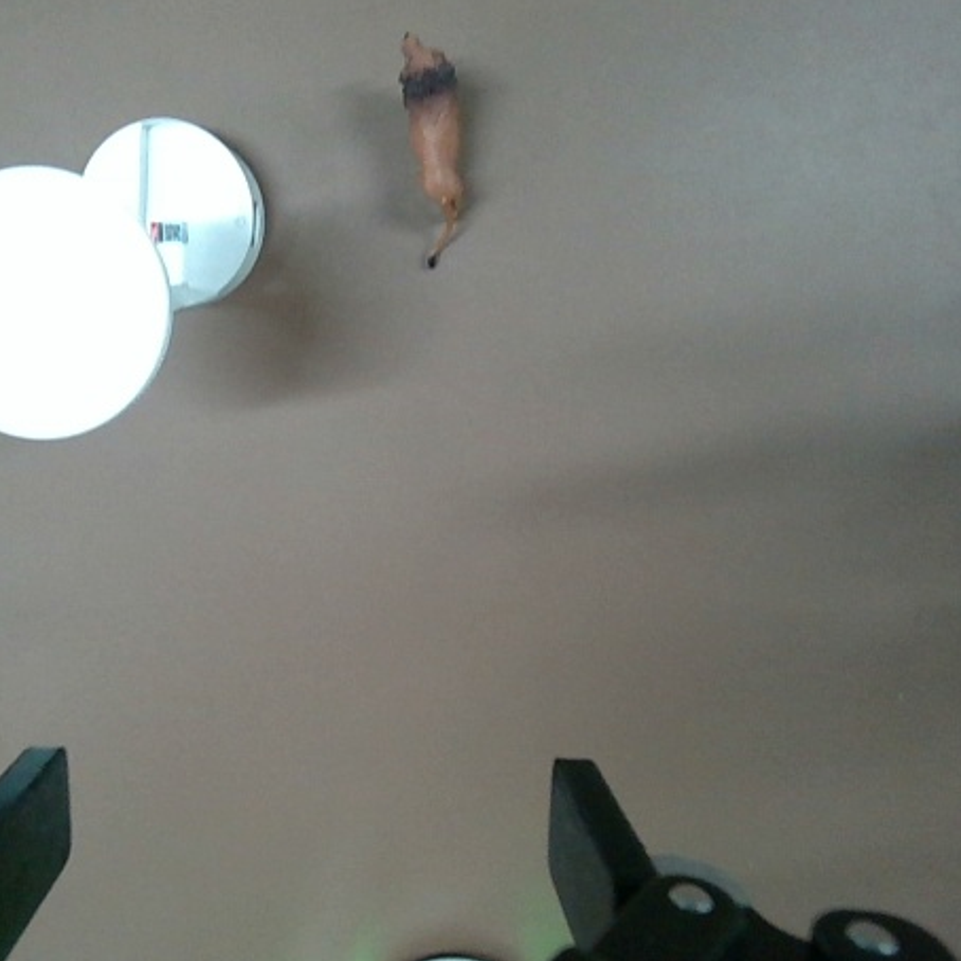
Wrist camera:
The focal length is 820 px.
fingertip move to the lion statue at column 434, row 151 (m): right: 0.053, then up: 0.238, then forward: 0.345
